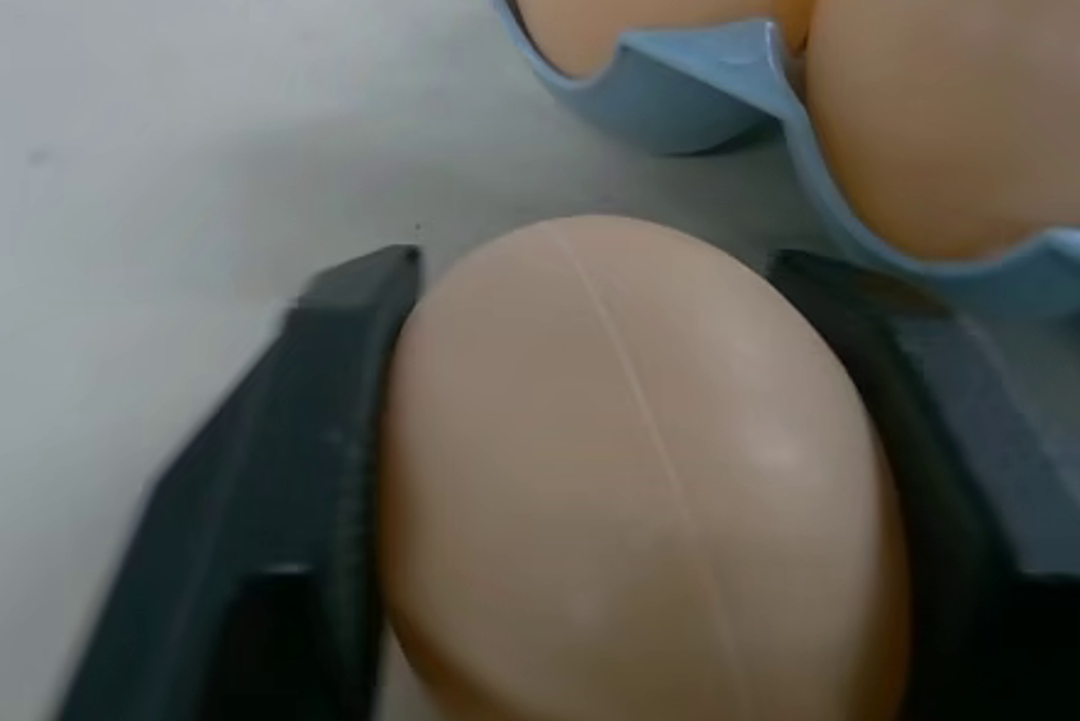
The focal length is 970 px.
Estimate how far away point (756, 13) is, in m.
0.111
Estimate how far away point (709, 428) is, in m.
0.065
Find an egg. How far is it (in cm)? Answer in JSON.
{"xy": [643, 565], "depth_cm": 6.1}
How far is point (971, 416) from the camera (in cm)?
6.7
